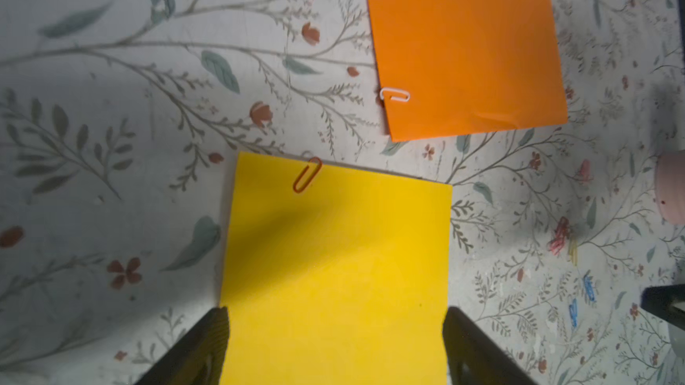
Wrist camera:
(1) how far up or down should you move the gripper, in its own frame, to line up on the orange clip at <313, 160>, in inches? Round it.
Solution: The up/down move of the end effector in its own frame that lines it up with the orange clip at <313, 160> is 1 inch up.
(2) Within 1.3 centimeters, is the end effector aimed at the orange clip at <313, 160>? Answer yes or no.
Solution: no
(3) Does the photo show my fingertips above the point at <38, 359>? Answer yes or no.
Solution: Yes.
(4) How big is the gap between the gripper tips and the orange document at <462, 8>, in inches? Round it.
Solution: approx 9 inches
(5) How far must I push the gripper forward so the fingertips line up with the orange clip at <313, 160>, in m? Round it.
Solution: I'd say 0.07 meters.
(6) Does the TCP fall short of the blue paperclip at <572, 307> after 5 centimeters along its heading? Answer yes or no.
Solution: yes
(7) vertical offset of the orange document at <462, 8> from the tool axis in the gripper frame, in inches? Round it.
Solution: Move the gripper 4 inches up.
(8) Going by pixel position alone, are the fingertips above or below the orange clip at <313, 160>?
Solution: In the image, the fingertips are below the orange clip at <313, 160>.
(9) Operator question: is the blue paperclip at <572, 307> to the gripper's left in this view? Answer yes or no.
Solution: no
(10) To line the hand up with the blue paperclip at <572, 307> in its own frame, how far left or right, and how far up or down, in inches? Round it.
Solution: It's 9 inches to the right and 5 inches down in the gripper's frame.
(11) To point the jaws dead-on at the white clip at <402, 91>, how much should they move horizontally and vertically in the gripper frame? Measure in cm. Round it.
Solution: The sideways and vertical offset from the gripper's axis to the white clip at <402, 91> is 4 centimeters to the right and 5 centimeters up.
